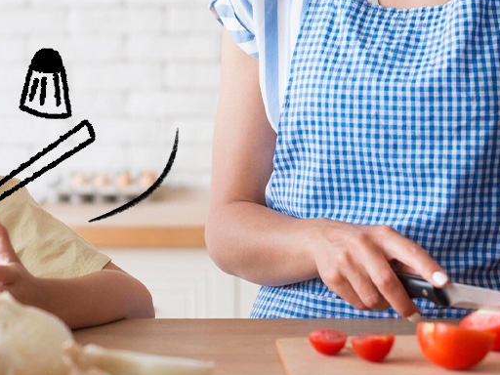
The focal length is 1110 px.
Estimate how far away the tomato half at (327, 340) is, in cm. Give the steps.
Edge pixels: (308, 340), (347, 340)
True size ~ 3.7 cm
Apparent size = 347 - 308 = 39 px
Distance from the camera = focal length * true size / apparent size = 1110 * 3.7 / 39 = 105.3 cm
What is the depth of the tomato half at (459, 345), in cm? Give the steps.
Edge pixels: (415, 334), (490, 350)
True size ~ 6.8 cm
Apparent size = sqrt((490 - 415)**2 + (350 - 334)**2) = 77 px
Distance from the camera = focal length * true size / apparent size = 1110 * 6.8 / 77 = 98.0 cm
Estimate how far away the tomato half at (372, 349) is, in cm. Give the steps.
Edge pixels: (350, 340), (394, 340)
True size ~ 4.1 cm
Apparent size = 394 - 350 = 44 px
Distance from the camera = focal length * true size / apparent size = 1110 * 4.1 / 44 = 103.4 cm
